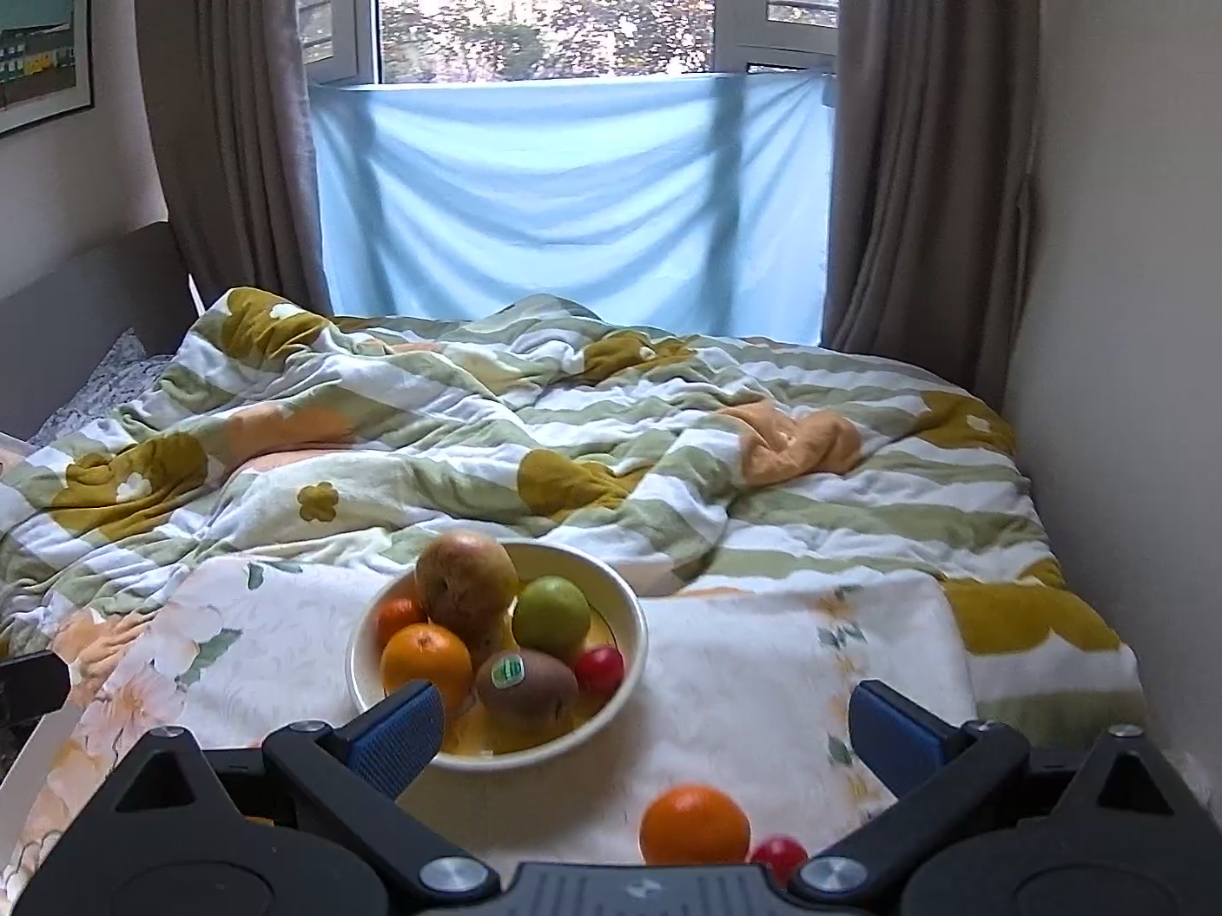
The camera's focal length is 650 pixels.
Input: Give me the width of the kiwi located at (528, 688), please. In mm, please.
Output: About 60 mm.
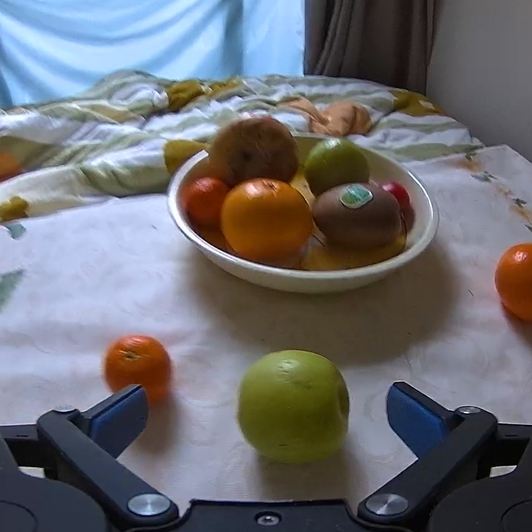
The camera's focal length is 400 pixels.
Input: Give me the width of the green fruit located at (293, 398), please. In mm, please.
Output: About 48 mm.
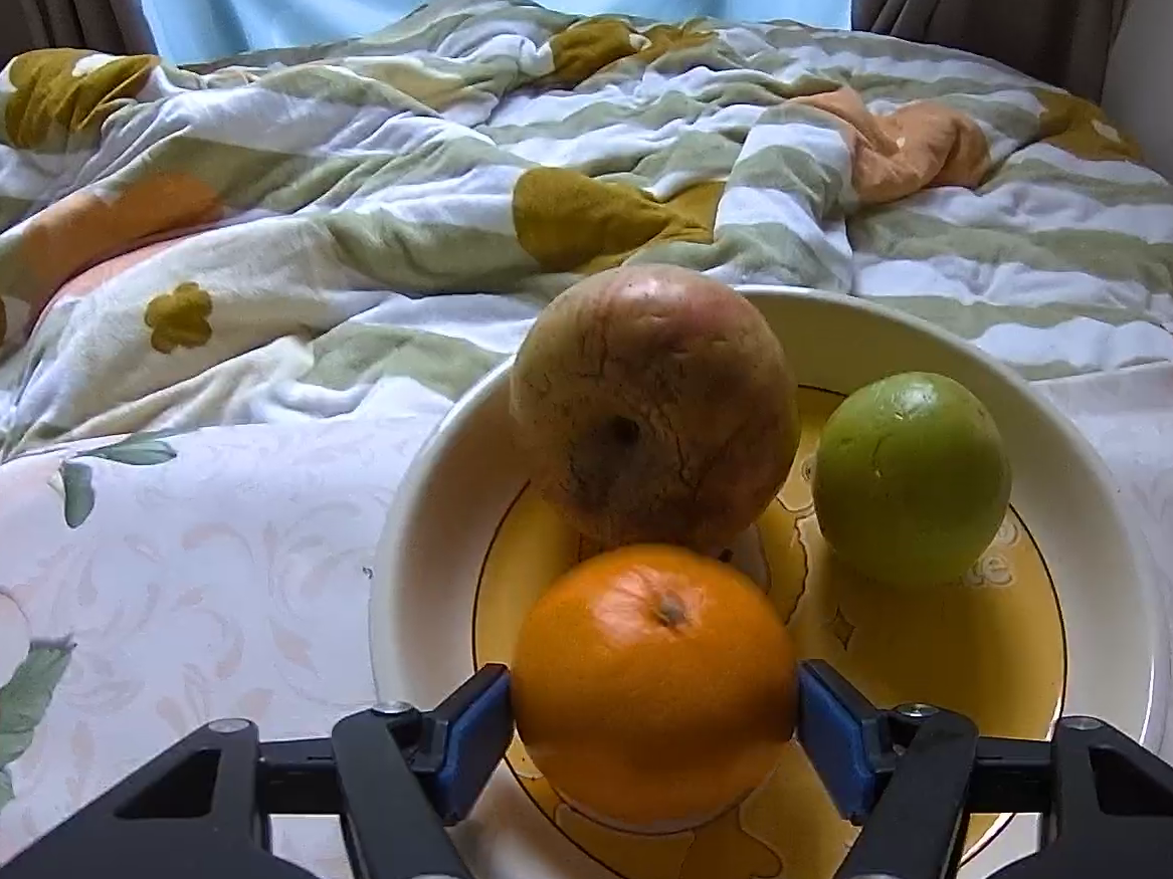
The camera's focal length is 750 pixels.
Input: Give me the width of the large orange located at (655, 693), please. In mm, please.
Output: About 51 mm.
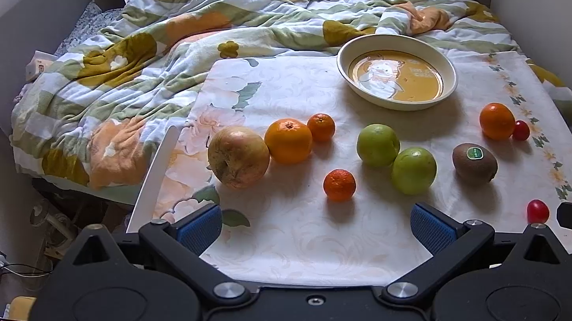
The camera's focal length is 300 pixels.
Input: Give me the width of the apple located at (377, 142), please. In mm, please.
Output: About 51 mm.
